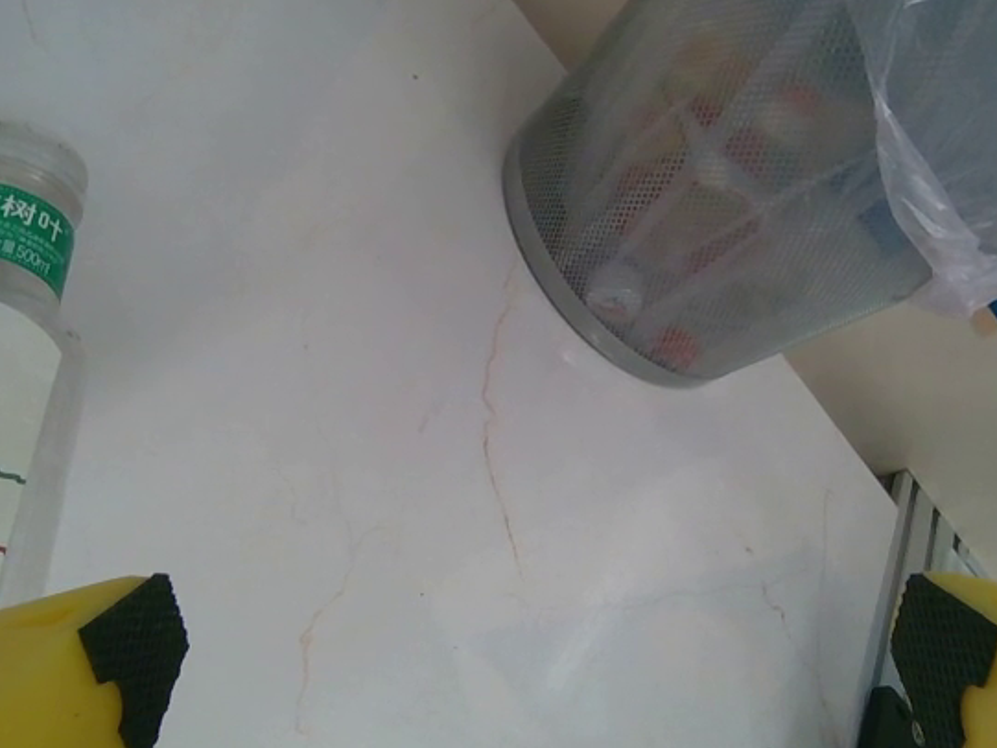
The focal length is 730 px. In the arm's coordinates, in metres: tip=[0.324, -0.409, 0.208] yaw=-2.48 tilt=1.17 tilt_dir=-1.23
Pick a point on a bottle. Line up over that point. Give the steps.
Bottle: pixel (6, 185)
Going straight down, the gripper lands at: (162, 744)
Error right in the image ≈ -0.095 m
Error up in the image ≈ 0.136 m
Image right, in the arm's axes = (cos(yaw), sin(yaw)) = (cos(-2.48), sin(-2.48)) = (-0.789, -0.614)
Image up, in the arm's axes = (-sin(yaw), cos(yaw)) = (0.614, -0.789)
Move = error right × image right + error up × image up = -0.095 × (-0.789, -0.614) + 0.136 × (0.614, -0.789) = (0.158, -0.049) m
Target = tip + move = (0.324, -0.409) + (0.158, -0.049) = (0.482, -0.458) m
Length of the move = √(0.158² + (-0.049)²) = 0.165 m
Lined up before the move (within 0.02 m)? 0.165 ≥ 0.02, so no
